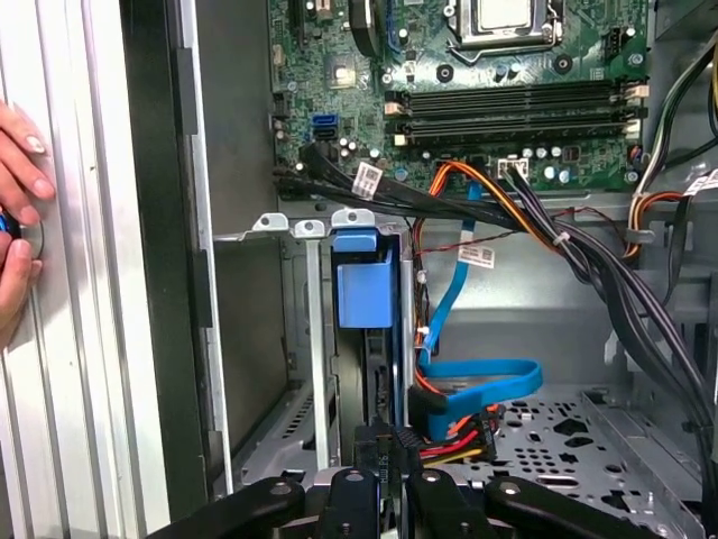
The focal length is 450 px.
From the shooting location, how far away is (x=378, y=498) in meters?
0.102

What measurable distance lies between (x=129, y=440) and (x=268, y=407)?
0.611ft

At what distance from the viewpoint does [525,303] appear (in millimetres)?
327

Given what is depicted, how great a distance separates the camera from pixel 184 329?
0.579ft

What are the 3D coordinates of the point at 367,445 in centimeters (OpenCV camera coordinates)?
(0.4, 5.8, 15.2)

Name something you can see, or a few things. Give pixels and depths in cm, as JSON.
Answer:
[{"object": "cage", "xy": [294, 229], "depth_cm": 18.1}, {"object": "disk", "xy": [366, 281], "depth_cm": 18.0}]

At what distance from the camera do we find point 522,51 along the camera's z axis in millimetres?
287

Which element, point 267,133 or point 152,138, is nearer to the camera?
point 152,138

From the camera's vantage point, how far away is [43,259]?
1.259 feet

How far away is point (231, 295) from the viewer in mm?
246

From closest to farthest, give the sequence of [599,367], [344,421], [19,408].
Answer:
[344,421] < [599,367] < [19,408]

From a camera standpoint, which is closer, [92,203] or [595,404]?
[595,404]

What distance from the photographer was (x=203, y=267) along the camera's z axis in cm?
17.8

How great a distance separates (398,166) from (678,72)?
7.42 inches

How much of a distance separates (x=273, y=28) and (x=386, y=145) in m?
0.115

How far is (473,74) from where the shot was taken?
0.965 feet

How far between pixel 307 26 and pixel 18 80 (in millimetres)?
255

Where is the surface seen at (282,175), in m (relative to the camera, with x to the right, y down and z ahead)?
(-0.052, -0.069, 0.308)
